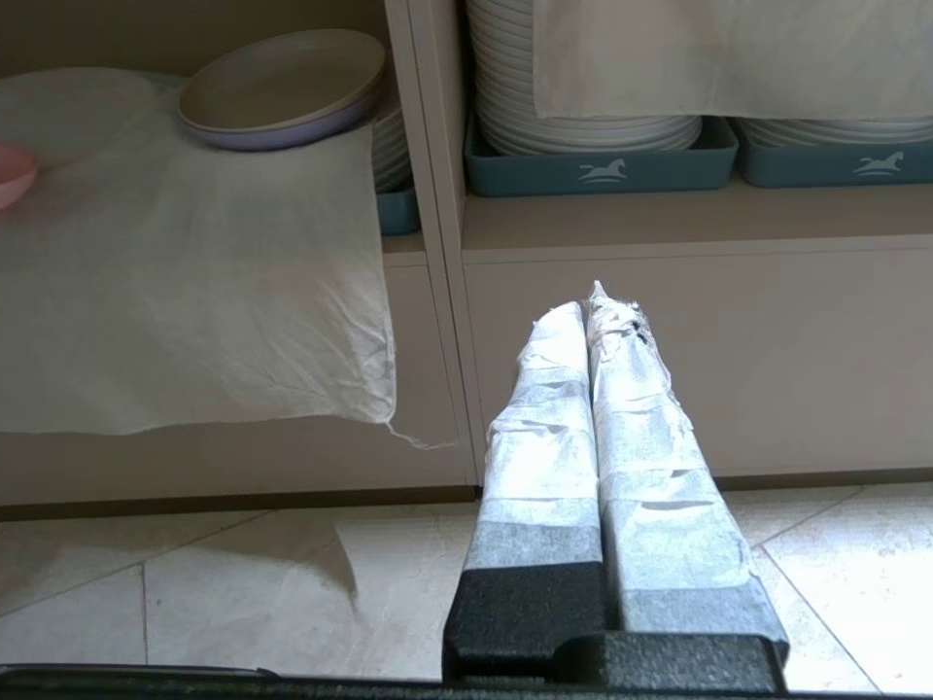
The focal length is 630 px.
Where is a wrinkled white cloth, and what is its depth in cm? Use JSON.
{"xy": [162, 297], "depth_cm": 55.0}
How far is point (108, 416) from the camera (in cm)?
62.6
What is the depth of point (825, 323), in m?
0.61
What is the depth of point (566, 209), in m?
0.58
